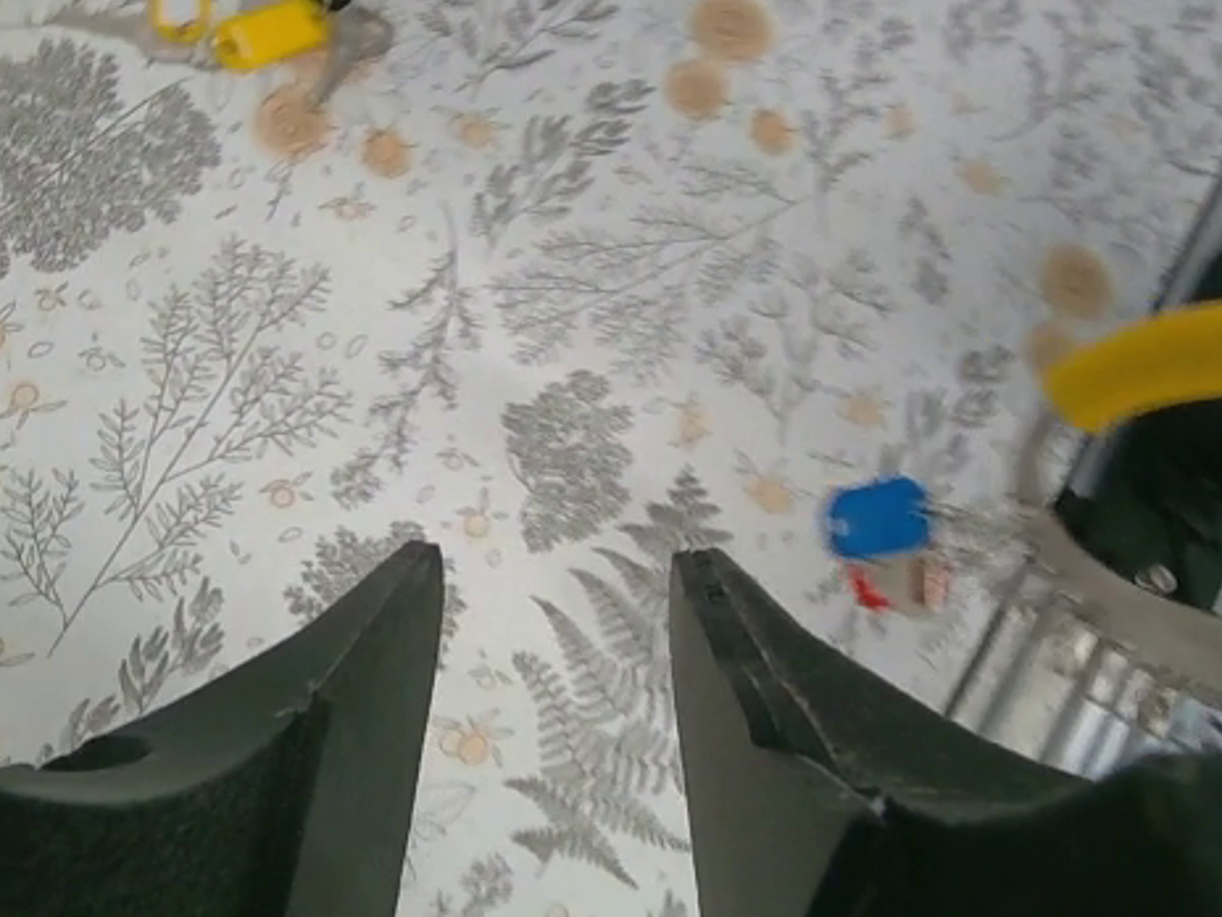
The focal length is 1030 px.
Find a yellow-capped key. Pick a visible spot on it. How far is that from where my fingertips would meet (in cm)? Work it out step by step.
Where the fingertips would meet: pixel (549, 569), depth ≈ 14.9 cm
Yellow-capped key: pixel (291, 25), depth ≈ 41.4 cm
Forward = object depth - fingertip depth = 41.4 - 14.9 = 26.5 cm
Right of the fingertips ≈ -11.2 cm
Down from the fingertips ≈ -18.8 cm
Straight-line distance = sqrt(forward^2 + right^2 + down^2) = sqrt(26.5^2 + (-11.2)^2 + (-18.8)^2) = 34.4 cm
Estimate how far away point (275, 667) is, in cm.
9.6
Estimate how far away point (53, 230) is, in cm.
37.6
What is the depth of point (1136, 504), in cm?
45.0
